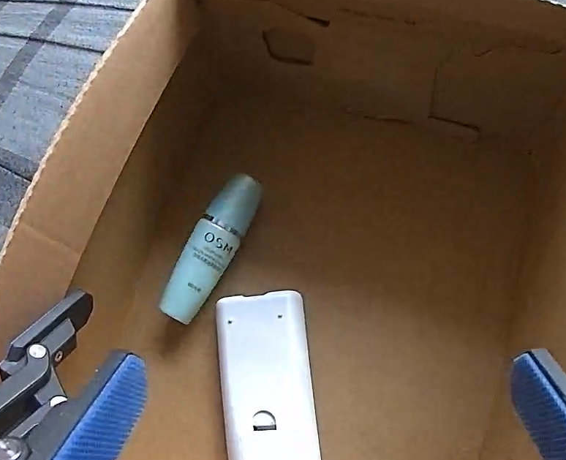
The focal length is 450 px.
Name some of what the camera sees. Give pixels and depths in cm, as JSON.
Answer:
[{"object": "white remote", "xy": [271, 415], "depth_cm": 20.7}, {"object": "teal bottle", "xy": [213, 249], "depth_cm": 23.9}]

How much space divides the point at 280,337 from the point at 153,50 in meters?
0.157

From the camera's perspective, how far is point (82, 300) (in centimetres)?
19.5

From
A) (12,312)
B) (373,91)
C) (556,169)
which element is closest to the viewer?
(12,312)

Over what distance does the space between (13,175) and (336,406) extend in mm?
287

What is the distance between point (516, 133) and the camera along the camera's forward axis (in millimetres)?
239

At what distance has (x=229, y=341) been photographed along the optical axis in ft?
0.741

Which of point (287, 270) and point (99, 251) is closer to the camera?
point (99, 251)

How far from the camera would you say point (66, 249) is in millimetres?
185

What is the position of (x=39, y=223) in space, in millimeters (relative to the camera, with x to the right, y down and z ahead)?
(-103, -2, 170)

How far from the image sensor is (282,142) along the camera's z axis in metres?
0.278

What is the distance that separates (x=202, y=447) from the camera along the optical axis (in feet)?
0.736

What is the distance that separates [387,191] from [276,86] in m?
0.099

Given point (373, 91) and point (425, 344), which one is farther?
point (373, 91)

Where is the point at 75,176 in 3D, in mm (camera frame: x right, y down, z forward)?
(-92, -23, 183)

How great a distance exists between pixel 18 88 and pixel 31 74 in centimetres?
1.7

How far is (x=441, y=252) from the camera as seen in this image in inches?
9.40

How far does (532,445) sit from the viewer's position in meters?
0.140
